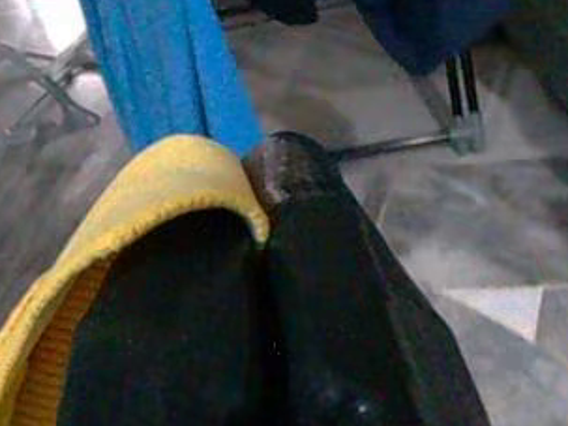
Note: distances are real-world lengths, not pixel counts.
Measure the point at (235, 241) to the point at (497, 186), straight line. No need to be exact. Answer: Looks like 126 cm.
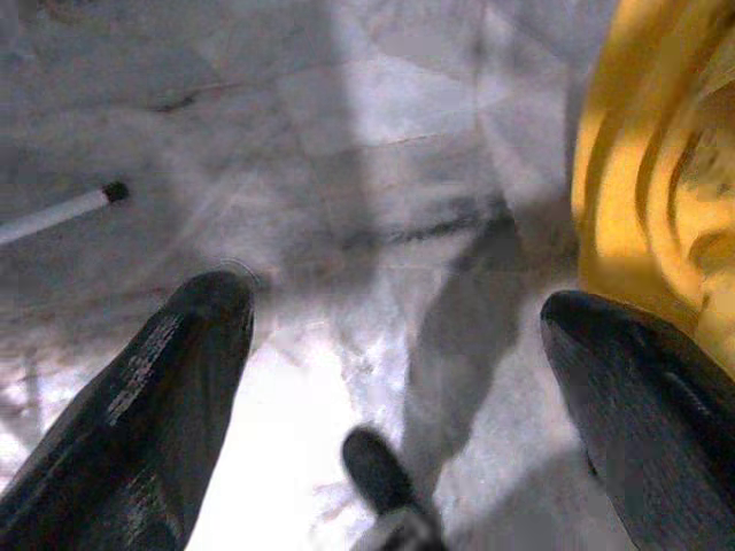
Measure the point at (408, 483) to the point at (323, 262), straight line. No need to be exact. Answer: Looks like 32 cm.
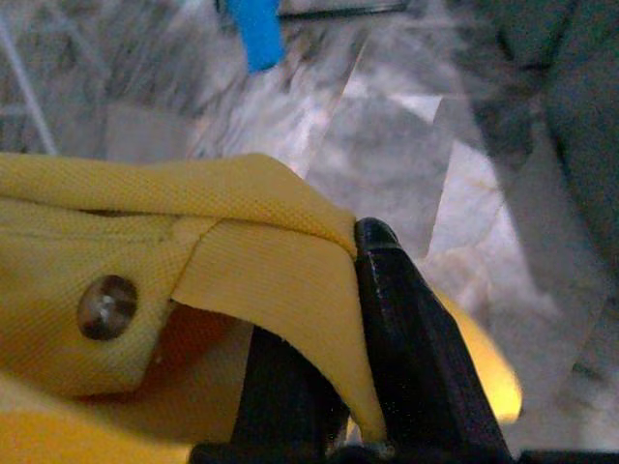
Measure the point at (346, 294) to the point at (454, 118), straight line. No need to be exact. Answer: Looks like 99 cm.
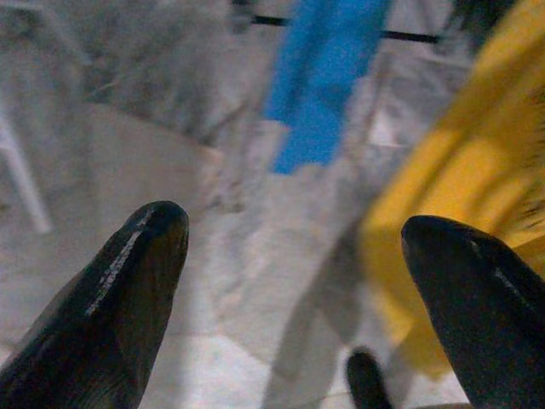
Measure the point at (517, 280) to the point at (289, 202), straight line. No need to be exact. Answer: Looks like 68 cm.
